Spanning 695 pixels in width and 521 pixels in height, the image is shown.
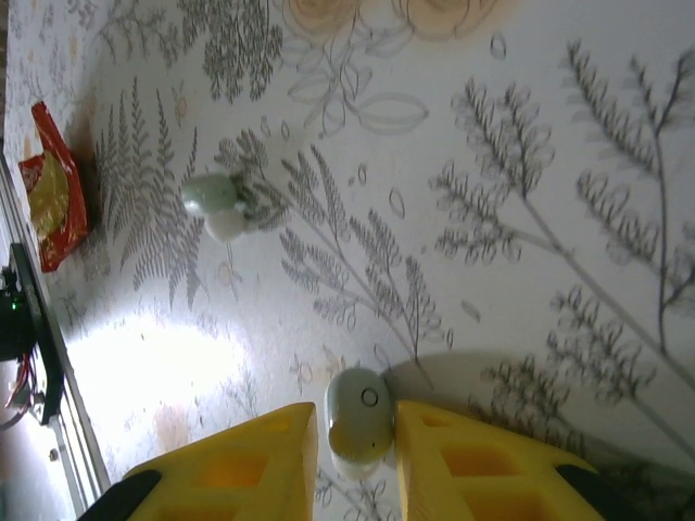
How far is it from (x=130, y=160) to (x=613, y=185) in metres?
0.217

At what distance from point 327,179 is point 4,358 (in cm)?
42.8

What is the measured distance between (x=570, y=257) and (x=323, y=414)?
0.258 ft

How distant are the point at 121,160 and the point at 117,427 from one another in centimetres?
15.6

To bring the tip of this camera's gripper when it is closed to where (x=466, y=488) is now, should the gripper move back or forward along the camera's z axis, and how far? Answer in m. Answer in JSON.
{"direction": "back", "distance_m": 0.035}

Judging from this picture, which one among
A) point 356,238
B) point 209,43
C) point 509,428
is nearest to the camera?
point 509,428

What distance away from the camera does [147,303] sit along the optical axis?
0.208 metres

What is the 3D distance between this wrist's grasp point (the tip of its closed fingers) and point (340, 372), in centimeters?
2.1

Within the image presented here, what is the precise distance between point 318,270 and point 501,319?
5.3 cm

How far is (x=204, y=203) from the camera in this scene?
137mm

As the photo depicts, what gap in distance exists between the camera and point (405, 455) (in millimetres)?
78

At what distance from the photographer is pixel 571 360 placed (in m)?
0.073

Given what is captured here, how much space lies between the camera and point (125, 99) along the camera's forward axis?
0.217 m

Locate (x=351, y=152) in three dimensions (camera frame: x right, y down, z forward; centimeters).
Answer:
(0.0, -2.7, 10.7)

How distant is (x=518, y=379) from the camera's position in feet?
0.261

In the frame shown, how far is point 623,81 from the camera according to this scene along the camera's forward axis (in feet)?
0.215

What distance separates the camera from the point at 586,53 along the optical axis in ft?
0.226

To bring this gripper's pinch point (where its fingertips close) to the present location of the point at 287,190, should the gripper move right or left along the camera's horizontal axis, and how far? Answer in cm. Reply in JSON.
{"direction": "left", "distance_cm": 2.0}

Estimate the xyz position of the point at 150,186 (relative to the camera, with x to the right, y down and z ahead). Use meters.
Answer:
(-0.095, -0.035, 0.199)

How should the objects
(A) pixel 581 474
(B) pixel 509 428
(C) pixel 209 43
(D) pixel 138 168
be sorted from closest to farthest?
(A) pixel 581 474 → (B) pixel 509 428 → (C) pixel 209 43 → (D) pixel 138 168

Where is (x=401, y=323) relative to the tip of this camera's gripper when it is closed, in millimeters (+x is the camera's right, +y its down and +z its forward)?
(11, -21, 5)

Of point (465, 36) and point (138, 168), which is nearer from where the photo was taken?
point (465, 36)

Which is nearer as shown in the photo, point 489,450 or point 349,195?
point 489,450

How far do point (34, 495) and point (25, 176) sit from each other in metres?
0.391

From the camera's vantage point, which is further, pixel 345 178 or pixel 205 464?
pixel 345 178

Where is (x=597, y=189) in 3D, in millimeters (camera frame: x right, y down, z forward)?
(40, -12, 69)

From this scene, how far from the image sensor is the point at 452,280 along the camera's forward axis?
8.8 centimetres
